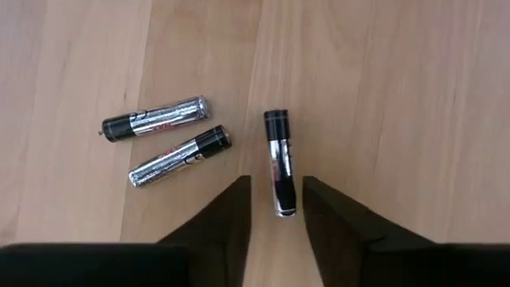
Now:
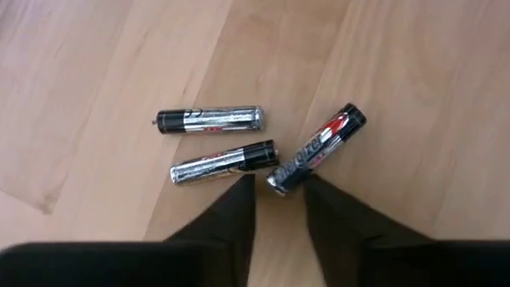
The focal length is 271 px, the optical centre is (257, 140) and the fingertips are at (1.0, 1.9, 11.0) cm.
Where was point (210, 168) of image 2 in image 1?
[168, 165]
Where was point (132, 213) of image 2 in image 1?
[102, 224]
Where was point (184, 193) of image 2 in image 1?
[149, 193]
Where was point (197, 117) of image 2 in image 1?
[143, 119]
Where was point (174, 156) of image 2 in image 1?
[130, 160]
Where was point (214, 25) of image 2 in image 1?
[140, 26]
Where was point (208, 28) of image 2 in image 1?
[134, 32]
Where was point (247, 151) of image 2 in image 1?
[199, 141]
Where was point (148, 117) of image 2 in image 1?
[95, 129]
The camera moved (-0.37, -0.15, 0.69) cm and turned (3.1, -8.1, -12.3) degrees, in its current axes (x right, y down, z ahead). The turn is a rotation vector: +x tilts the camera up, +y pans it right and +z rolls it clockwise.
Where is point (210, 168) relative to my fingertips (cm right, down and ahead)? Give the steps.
Match in image 1: (168, 165)
Lens distortion: small
Without the rotation = (168, 165) rotated by (-3.1, 8.1, 12.3) degrees = (204, 164)
Disparity in x = 204 − 210 = -6 px, too small to triangulate
Depth ≈ 9.8 cm
Right of the camera = (x − centre x) × depth / focal length = (210 − 257) × 9.8 / 271 = -1.7 cm
Down from the camera = (y − centre y) × depth / focal length = (168 − 140) × 9.8 / 271 = 1.0 cm
Offset = (right, down, depth) − fingertips = (-1.7, 1.0, 9.8) − (1.0, 1.9, 11.0) = (-2.7, -0.9, -1.2) cm
Between the fingers? maybe
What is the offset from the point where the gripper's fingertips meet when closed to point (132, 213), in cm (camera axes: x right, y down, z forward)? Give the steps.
Match in image 1: (102, 224)
Lens distortion: small
Without the rotation = (102, 224) rotated by (-3.1, 8.1, 12.3) degrees = (133, 204)
Disparity in y = 204 − 213 = -9 px, too small to triangulate
Depth ≈ 10.8 cm
Right of the camera = (x − centre x) × depth / focal length = (132 − 257) × 10.8 / 271 = -5.0 cm
Down from the camera = (y − centre y) × depth / focal length = (213 − 140) × 10.8 / 271 = 2.9 cm
Offset = (right, down, depth) − fingertips = (-5.0, 2.9, 10.8) − (1.0, 1.9, 11.0) = (-6.0, 1.0, -0.2) cm
Between the fingers? no
